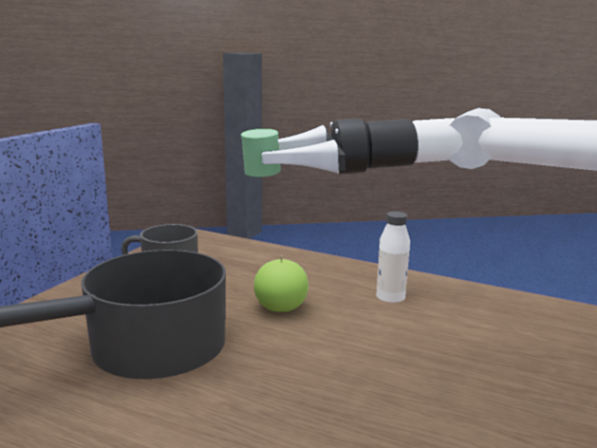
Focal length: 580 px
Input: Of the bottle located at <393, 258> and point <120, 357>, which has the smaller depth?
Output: Point <120, 357>.
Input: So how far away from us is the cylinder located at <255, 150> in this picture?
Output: About 57.7 cm.
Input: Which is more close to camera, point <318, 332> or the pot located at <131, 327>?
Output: The pot located at <131, 327>.
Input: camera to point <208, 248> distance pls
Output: About 108.0 cm.
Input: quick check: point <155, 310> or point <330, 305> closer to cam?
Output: Point <155, 310>.
